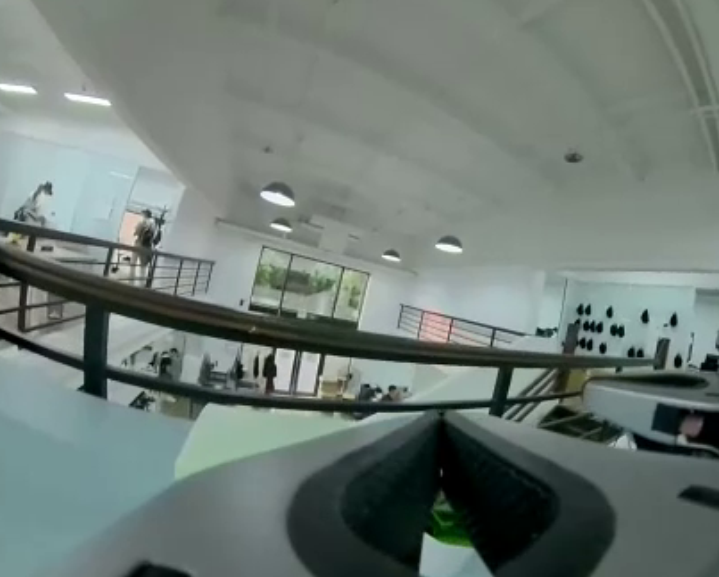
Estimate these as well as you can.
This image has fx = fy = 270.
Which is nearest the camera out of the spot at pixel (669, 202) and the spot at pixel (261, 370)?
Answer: The spot at pixel (669, 202) is in front.
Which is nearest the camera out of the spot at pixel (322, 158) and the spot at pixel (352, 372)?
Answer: The spot at pixel (322, 158) is in front.
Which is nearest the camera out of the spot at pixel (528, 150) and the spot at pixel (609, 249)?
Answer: The spot at pixel (609, 249) is in front.
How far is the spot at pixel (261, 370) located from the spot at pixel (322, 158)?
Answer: Somewhere around 19.0ft.
